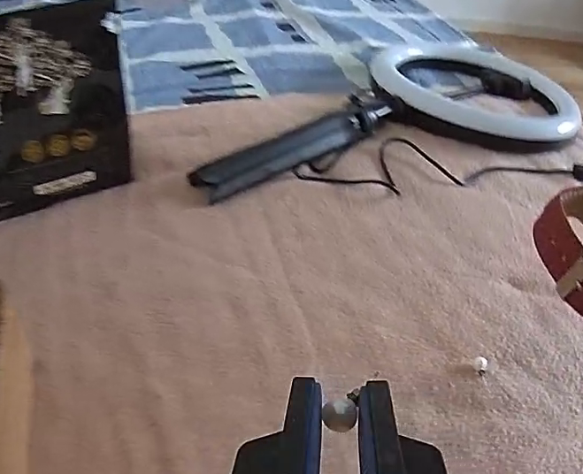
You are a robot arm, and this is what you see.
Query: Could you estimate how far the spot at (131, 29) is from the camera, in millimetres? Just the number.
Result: 726
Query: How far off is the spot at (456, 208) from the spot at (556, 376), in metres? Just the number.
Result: 0.170
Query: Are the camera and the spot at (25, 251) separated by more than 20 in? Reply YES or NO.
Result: NO
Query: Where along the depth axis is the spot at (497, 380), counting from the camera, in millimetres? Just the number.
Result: 301
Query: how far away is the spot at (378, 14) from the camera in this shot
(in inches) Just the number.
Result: 33.9
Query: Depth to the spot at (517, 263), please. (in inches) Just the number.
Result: 15.1
